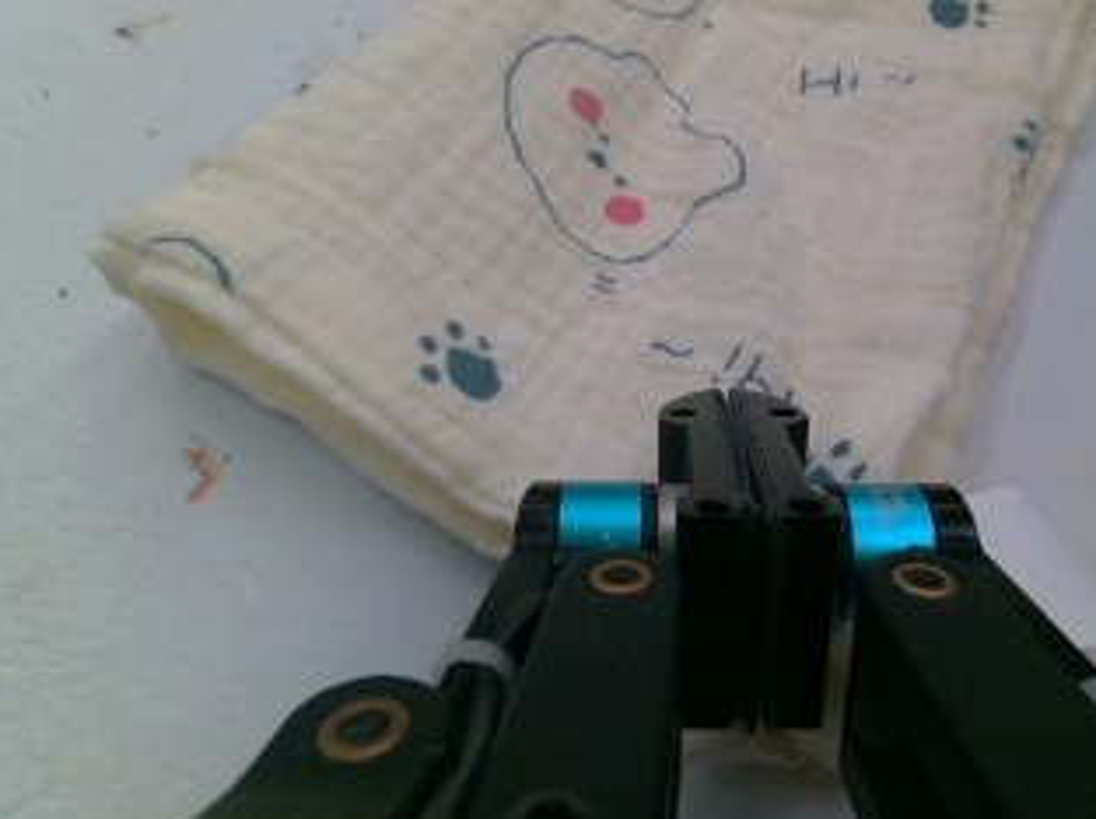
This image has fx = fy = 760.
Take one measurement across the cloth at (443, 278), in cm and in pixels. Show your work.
Physical span ≈ 16.5 cm
Endpoints: (110, 278), (1013, 278)
Apparent span = 1013 − 110 = 903 px
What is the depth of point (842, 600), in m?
0.079
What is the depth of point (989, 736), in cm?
5.4
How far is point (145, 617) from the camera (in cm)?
10.9
